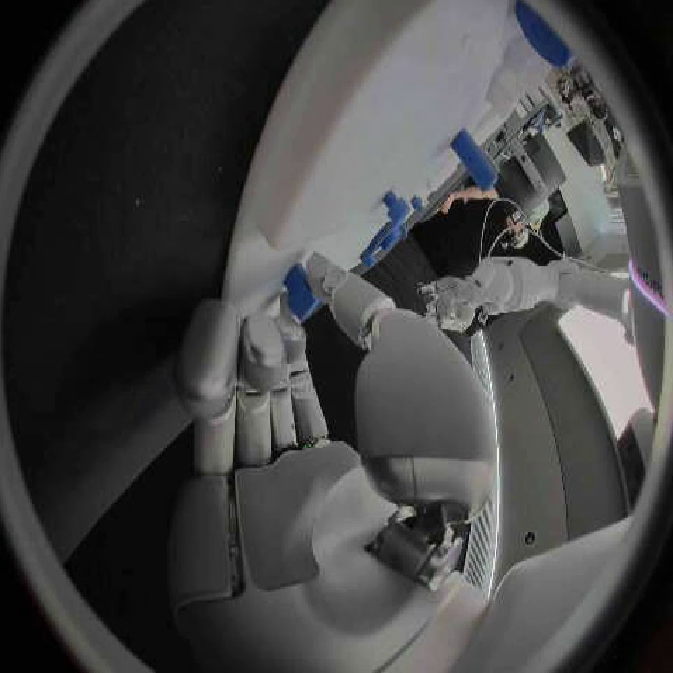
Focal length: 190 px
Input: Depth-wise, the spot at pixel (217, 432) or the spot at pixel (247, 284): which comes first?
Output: The spot at pixel (217, 432)
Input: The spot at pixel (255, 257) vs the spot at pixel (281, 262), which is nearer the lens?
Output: The spot at pixel (255, 257)
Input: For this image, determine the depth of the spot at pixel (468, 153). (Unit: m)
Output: 0.08 m
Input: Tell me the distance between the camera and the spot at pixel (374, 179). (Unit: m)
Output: 0.06 m
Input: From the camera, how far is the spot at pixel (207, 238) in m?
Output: 0.05 m
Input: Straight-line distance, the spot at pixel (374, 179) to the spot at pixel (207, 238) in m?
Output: 0.06 m
